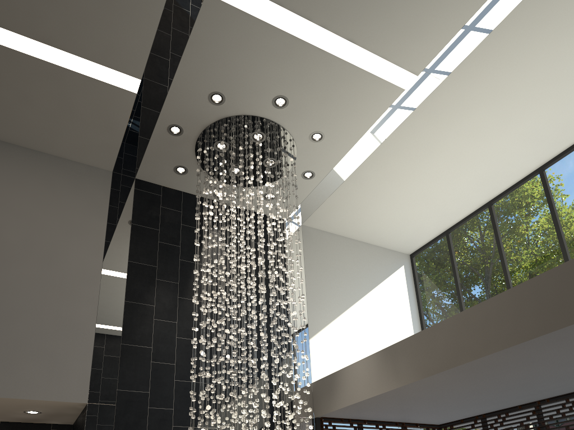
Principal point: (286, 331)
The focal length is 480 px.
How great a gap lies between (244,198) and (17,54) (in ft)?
9.58

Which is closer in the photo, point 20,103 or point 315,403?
point 20,103

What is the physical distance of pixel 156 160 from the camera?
20.6 ft

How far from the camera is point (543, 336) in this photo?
153 inches

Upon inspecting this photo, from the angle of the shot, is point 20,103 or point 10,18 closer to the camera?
point 10,18

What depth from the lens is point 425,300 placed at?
8.37 m

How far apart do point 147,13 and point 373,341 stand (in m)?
5.21

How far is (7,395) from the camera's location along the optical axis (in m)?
4.96

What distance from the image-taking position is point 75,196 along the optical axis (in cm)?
607

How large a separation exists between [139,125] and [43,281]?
2.15 m

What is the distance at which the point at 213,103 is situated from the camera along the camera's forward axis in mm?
5460

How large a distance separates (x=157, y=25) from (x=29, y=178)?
2511mm

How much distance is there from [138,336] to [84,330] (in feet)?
1.99

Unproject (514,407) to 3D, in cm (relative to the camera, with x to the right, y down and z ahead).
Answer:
(308, 104, 655)

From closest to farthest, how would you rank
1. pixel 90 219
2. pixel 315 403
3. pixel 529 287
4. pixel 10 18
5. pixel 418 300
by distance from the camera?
pixel 529 287 → pixel 10 18 → pixel 90 219 → pixel 315 403 → pixel 418 300

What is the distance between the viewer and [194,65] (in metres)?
5.00

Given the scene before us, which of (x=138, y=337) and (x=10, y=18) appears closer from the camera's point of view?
(x=10, y=18)

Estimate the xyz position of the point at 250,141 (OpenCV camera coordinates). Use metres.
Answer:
(-0.43, -2.22, 5.68)

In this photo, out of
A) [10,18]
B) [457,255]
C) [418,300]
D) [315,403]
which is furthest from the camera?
[418,300]

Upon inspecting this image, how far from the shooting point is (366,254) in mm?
8308

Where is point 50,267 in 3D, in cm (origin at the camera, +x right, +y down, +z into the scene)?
(-275, -73, 561)

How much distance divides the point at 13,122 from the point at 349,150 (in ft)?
13.2

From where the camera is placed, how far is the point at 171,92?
5.30 metres
